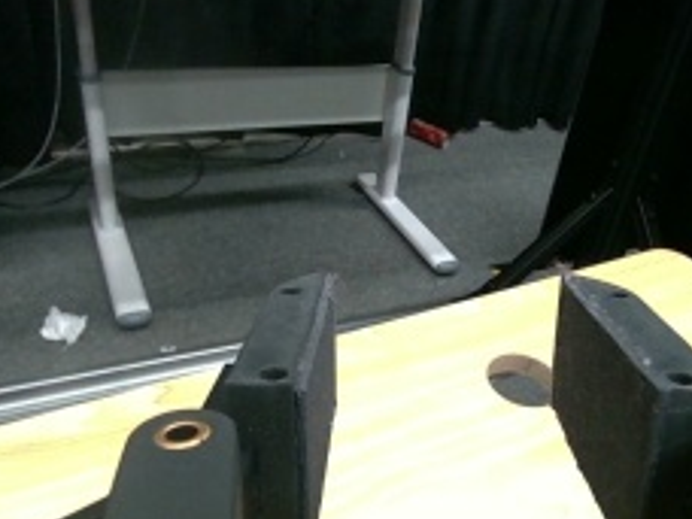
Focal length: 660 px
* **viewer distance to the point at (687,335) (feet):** 1.6
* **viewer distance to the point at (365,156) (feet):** 7.0
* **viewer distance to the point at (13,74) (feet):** 5.6
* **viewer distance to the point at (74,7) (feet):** 4.3
